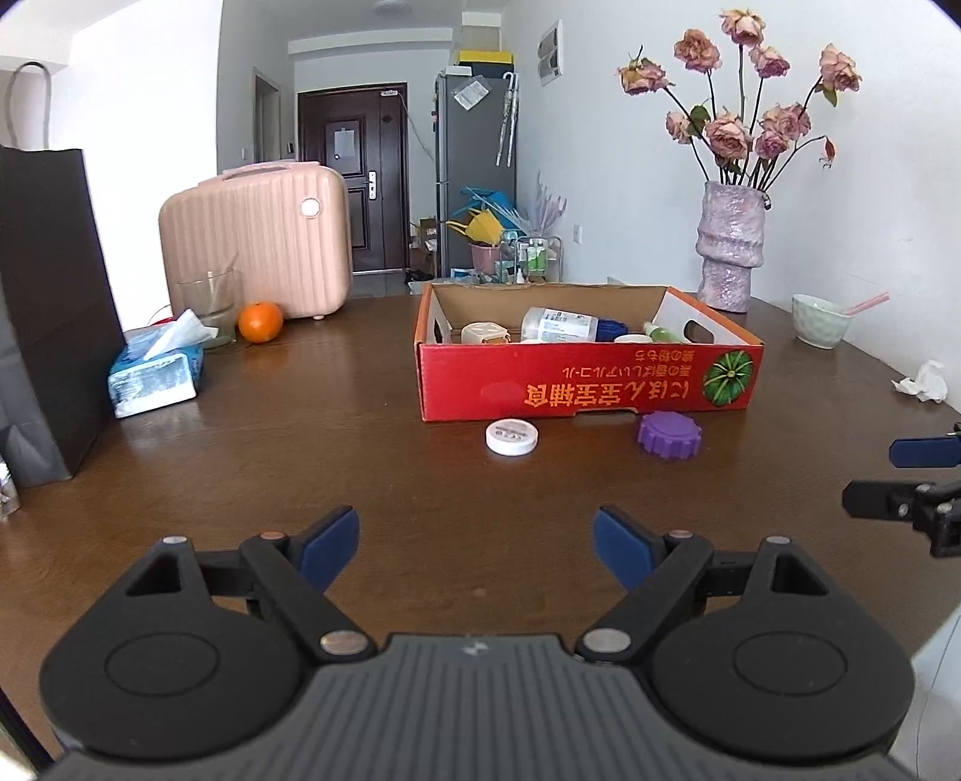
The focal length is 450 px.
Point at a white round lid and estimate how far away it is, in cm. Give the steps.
Pixel: (509, 437)
Edges: (486, 437), (537, 437)
Size in pixels = 537 - 486 = 51 px
Real size: about 4.0 cm
Depth = focal length * real size / size in pixels = 450 * 4.0 / 51 = 35.3 cm
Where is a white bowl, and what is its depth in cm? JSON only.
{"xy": [818, 321], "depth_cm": 56.1}
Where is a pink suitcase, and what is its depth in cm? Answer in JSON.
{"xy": [275, 220], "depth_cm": 56.3}
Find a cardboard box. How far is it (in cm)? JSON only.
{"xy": [462, 381], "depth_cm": 35.9}
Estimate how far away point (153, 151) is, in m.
1.949
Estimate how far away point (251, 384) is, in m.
0.453
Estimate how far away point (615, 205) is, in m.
1.600
